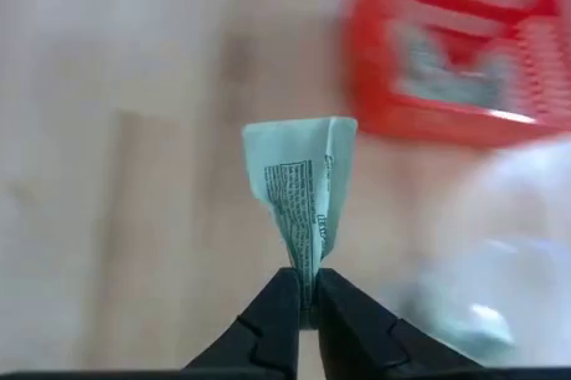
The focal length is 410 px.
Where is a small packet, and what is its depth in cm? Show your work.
Location: (299, 149)
Opposite edges: (299, 119), (314, 326)
Apparent size = √((314 - 299)² + (326 - 119)²) = 208 px
Real size ≈ 5.5 cm
Depth = focal length · real size / apparent size = 410 · 5.5 / 208 = 10.8 cm
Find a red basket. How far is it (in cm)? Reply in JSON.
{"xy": [515, 32], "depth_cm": 28.3}
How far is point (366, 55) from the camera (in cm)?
22.2
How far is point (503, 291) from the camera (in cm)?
24.9
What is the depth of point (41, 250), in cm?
16.8
